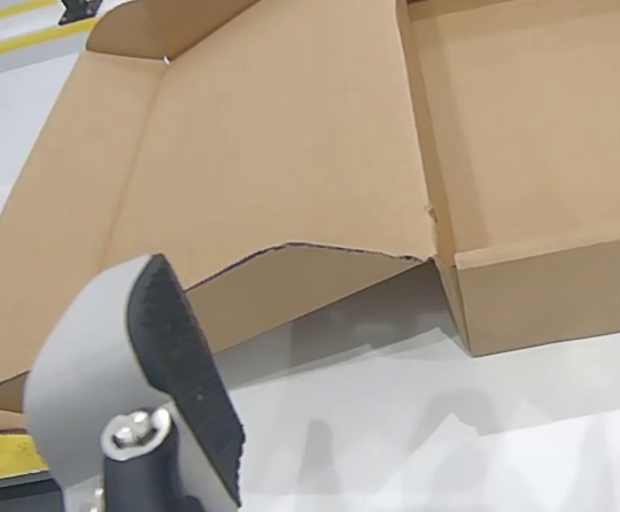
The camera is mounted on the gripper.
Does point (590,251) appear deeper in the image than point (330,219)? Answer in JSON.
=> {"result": false}
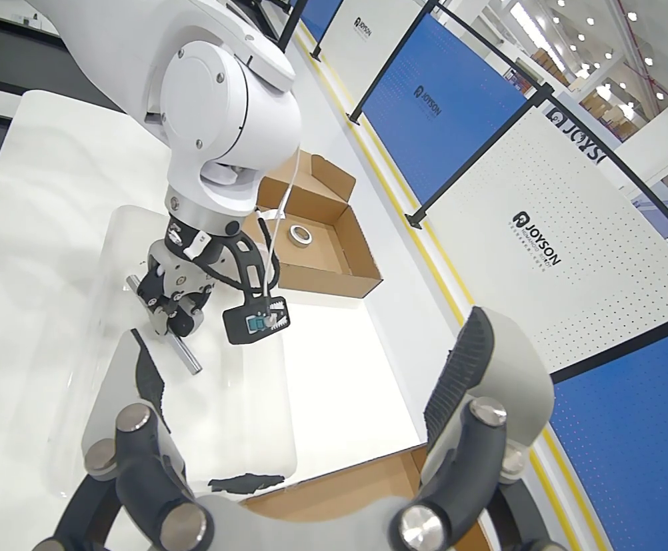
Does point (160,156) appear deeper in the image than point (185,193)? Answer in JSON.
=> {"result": true}
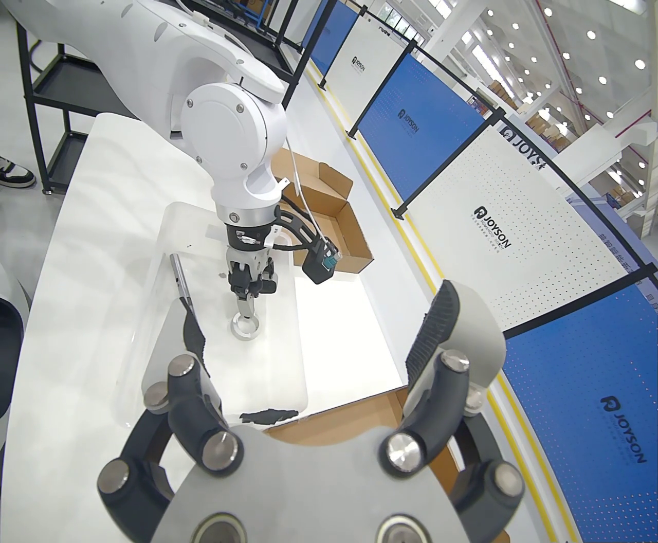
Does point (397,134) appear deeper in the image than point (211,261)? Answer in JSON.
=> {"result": true}
